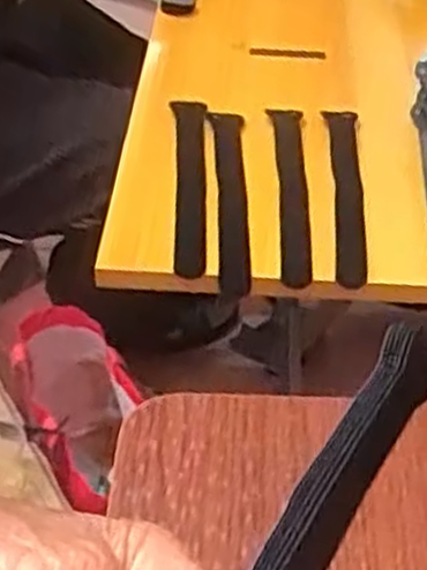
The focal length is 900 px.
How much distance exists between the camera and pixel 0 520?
0.753 feet

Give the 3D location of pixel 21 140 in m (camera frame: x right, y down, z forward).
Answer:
(-0.164, -0.125, 0.824)

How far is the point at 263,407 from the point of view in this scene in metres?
0.42

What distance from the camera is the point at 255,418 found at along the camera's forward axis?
0.41 metres

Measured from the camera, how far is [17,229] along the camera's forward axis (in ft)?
2.81

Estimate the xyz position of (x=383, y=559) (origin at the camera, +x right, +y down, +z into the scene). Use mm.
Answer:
(71, 114, 362)

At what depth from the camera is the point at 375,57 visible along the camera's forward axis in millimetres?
885

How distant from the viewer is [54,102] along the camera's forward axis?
807 millimetres

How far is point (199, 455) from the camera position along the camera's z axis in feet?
1.30

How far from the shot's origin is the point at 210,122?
668 millimetres

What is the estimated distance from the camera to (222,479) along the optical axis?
38.5cm
